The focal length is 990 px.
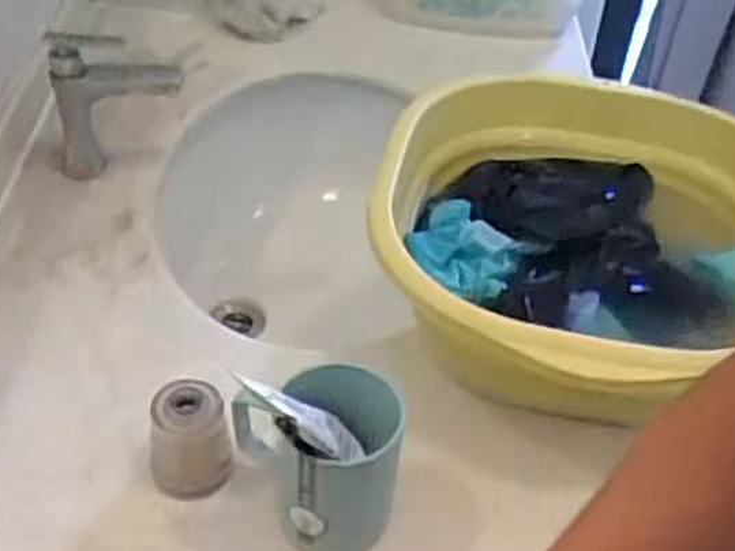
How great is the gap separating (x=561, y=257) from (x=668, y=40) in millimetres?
756

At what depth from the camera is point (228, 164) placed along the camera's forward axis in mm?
1058

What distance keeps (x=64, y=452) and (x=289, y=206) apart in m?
0.45

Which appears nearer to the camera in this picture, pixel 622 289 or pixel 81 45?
pixel 622 289

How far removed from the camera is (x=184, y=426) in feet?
2.12

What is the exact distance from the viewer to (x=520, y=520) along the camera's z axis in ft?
2.22

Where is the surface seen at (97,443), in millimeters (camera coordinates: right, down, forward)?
(-192, 120, 706)

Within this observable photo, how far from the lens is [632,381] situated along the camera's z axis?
0.62 m

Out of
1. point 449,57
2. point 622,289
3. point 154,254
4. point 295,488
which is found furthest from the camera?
point 449,57

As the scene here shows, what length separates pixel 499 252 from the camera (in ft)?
2.52

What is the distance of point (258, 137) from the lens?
1069mm

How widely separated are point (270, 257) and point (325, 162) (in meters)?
0.12

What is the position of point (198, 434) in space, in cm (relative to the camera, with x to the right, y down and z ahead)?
(-11.1, 10.4, 65.1)

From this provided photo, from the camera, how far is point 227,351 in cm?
77.8

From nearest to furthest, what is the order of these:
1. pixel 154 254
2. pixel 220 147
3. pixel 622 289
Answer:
pixel 622 289 → pixel 154 254 → pixel 220 147

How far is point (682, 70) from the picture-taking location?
4.671 ft

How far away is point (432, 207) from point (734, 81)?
2.692 ft

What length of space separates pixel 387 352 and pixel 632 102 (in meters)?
0.30

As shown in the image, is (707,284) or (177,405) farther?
(707,284)

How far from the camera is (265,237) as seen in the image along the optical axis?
1076 mm

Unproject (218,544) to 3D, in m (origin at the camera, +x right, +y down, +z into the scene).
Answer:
(-0.096, 0.174, 0.643)

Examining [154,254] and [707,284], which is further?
[154,254]

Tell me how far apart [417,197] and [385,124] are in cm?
24.7
